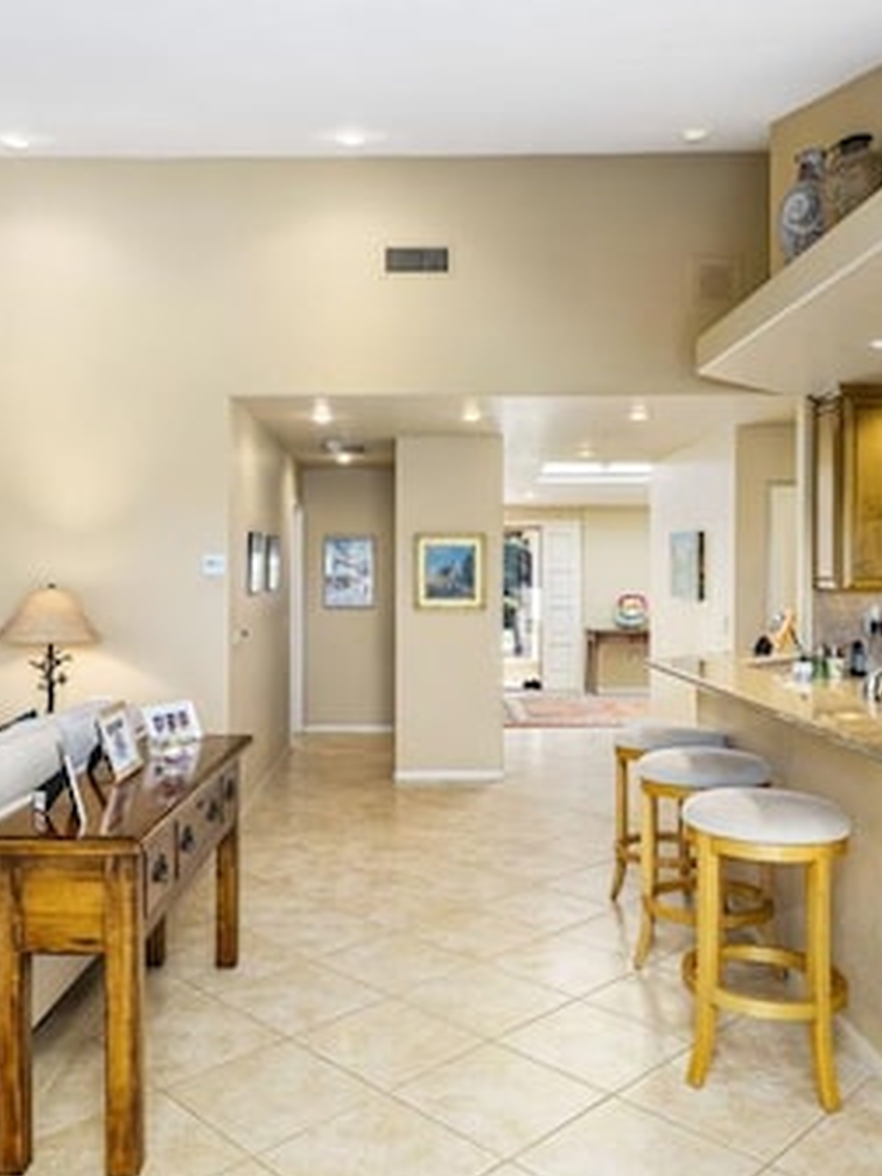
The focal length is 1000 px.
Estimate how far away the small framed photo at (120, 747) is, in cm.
291.4
